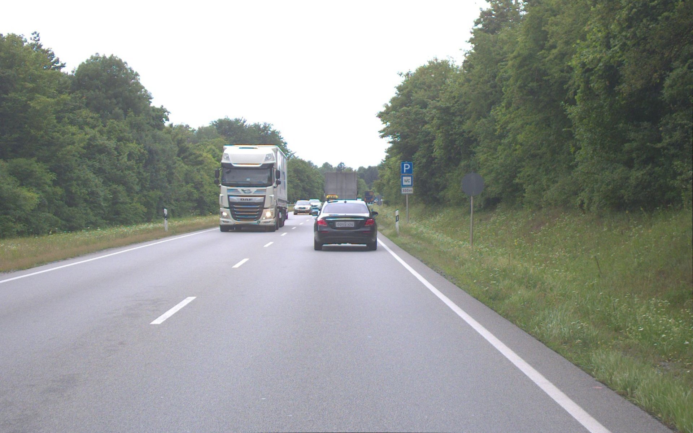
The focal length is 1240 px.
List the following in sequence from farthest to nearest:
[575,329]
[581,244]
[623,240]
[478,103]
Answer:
1. [478,103]
2. [581,244]
3. [623,240]
4. [575,329]

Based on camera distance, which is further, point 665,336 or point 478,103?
point 478,103

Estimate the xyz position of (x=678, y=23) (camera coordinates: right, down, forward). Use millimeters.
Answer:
(5642, -3162, 20872)

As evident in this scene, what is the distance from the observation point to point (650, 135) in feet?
89.8

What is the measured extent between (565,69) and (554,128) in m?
8.49

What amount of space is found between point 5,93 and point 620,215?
1837 inches

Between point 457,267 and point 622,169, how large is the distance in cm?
547

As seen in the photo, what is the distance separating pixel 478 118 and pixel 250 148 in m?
11.1

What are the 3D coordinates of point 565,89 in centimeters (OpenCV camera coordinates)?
(661, -364, 3690)

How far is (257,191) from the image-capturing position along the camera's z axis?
5746cm

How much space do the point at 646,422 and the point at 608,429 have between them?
44cm

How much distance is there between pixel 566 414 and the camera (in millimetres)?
8709

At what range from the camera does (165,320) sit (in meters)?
15.2

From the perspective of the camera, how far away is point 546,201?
44.4 metres

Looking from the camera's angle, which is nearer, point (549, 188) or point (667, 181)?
point (667, 181)

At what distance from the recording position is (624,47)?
27686 mm

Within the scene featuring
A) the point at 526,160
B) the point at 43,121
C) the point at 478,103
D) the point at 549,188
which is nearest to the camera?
the point at 549,188

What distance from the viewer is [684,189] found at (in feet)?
89.1

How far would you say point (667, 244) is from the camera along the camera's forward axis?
23.5 meters

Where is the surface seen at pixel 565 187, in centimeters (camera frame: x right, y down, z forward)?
(654, -72, 3658)

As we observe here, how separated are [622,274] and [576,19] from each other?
14153 mm

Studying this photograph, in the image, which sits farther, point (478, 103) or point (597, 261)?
point (478, 103)

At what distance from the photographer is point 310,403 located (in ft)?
29.8
